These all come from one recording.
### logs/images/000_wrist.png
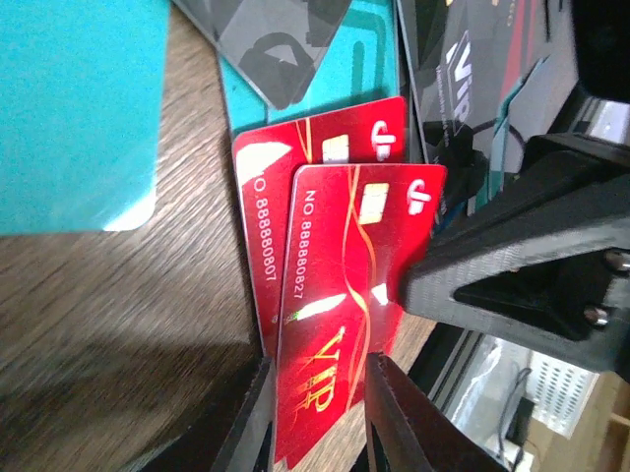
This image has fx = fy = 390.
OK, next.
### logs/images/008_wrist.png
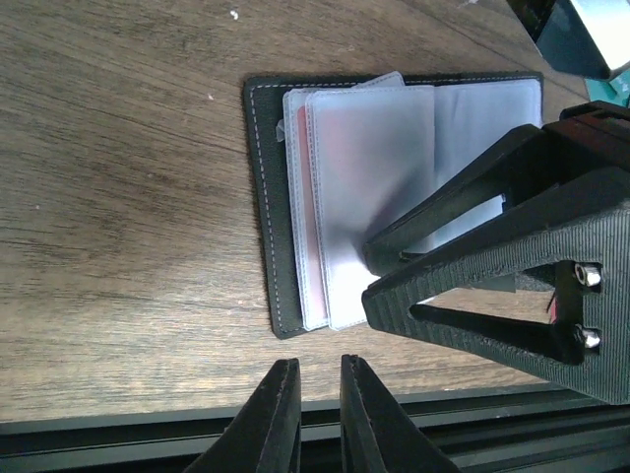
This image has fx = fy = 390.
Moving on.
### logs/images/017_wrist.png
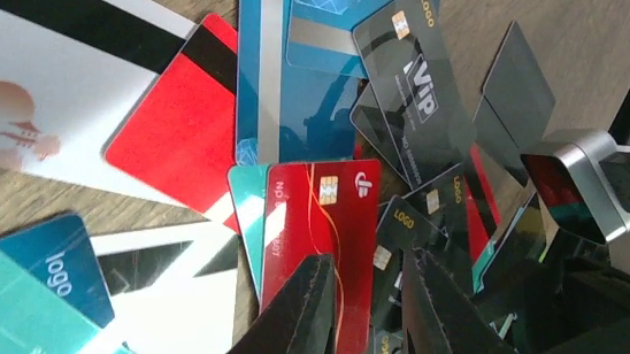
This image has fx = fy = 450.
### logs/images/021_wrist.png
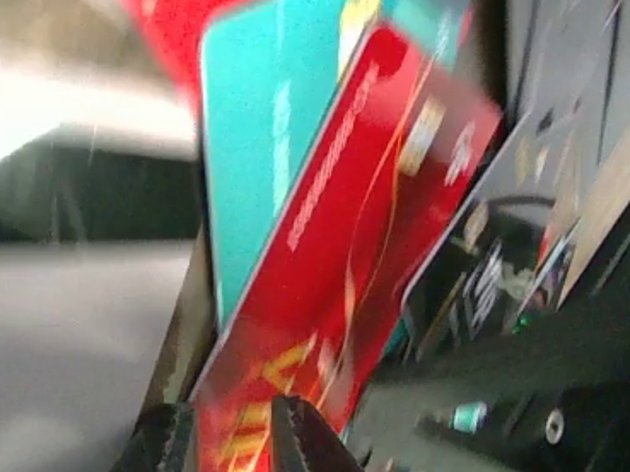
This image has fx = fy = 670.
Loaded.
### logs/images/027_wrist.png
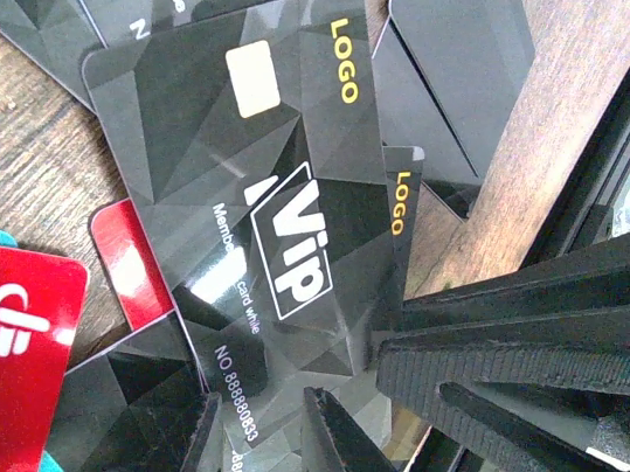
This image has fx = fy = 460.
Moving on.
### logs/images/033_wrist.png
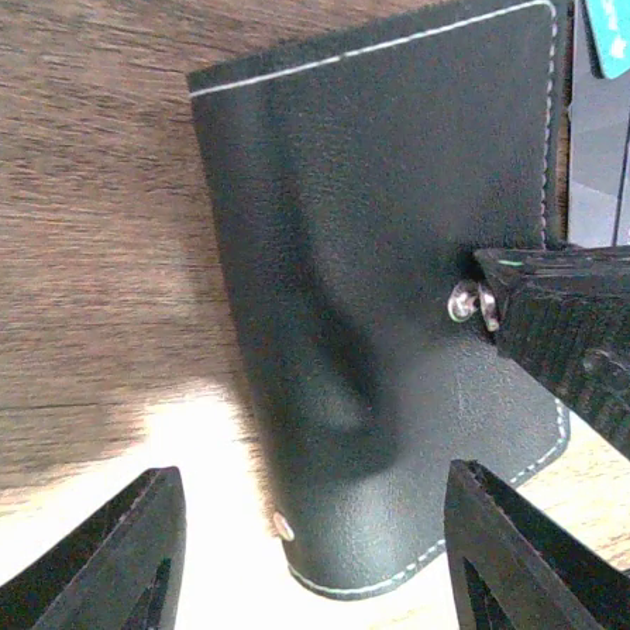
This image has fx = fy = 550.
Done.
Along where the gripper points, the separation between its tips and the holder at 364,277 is 0.6 inches.
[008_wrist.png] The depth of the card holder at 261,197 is 5.9 inches.
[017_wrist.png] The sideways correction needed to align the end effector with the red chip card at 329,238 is 0.6 inches to the left.
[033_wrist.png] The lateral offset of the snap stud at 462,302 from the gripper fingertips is 1.1 inches to the right.
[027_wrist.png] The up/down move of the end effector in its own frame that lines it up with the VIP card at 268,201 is 1.7 inches up.
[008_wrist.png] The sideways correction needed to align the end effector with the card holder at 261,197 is 0.9 inches to the left.
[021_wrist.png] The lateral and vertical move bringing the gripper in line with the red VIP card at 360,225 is 0.8 inches to the right and 0.8 inches up.
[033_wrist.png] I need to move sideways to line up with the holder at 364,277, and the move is 0.3 inches to the right.
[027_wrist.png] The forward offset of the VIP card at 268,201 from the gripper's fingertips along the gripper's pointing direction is 0.4 inches.
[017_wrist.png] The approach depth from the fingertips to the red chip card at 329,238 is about 2.8 inches.
